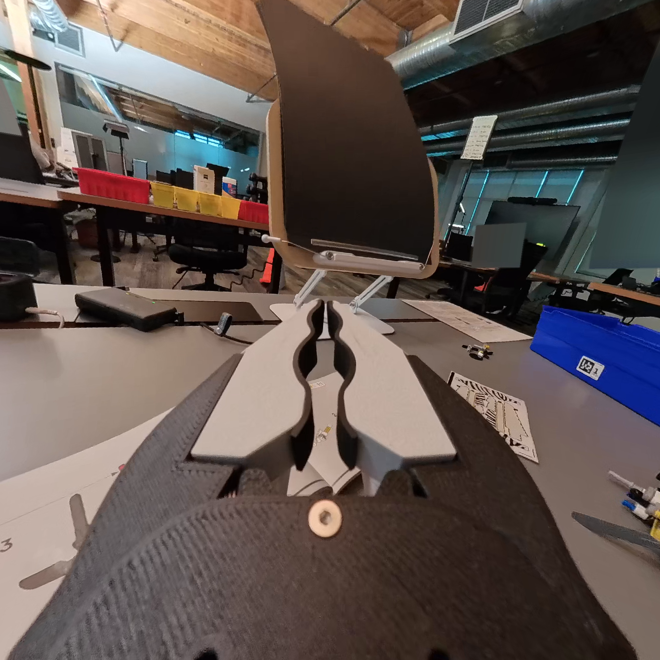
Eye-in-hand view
Operator: The blue bin seen at column 600, row 353 is less than 390 mm from camera, true? True or false?
Robot: False.
Operator: Estimate how far the surface at column 113, row 139 lies from the blue bin seen at column 600, row 353 in the physical scene. In mm, please. Leave out the unit.
Robot: 6131
Operator: Give me the depth of the black power bank seen at column 125, row 309. In mm, please. Leave out the unit.
Robot: 381
